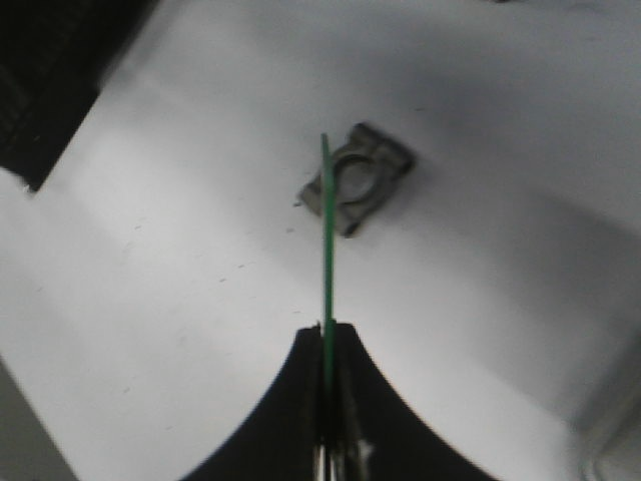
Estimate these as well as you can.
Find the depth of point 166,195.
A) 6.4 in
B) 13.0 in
B
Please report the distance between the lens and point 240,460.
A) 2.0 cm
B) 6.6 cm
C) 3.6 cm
B
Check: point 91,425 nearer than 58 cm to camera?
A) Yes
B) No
A
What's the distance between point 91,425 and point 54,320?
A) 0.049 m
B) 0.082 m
B
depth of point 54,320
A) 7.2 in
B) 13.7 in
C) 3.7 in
B
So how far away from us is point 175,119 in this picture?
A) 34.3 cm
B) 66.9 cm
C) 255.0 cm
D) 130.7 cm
A
